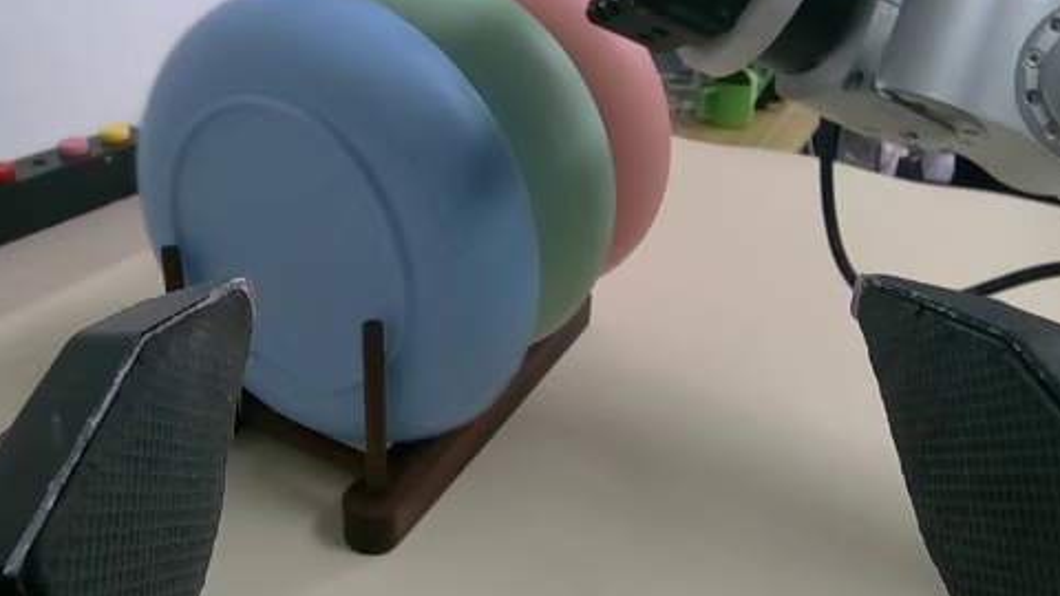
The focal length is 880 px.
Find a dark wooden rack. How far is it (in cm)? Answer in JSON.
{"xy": [438, 449], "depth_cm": 35.8}
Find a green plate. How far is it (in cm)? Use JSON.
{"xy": [533, 120], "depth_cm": 33.6}
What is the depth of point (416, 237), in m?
0.290
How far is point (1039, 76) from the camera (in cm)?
24.5
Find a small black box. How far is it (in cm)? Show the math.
Location: (12, 188)
Edge pixels: (15, 160), (36, 229)
Size in the image = √((36 − 15)² + (229 − 160)²) = 72 px
True size ≈ 5.1 cm
Depth = focal length × true size / size in the image = 880 × 5.1 / 72 = 62.3 cm
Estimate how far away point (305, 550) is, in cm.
32.7
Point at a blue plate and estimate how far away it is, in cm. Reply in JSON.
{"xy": [332, 239], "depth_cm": 30.6}
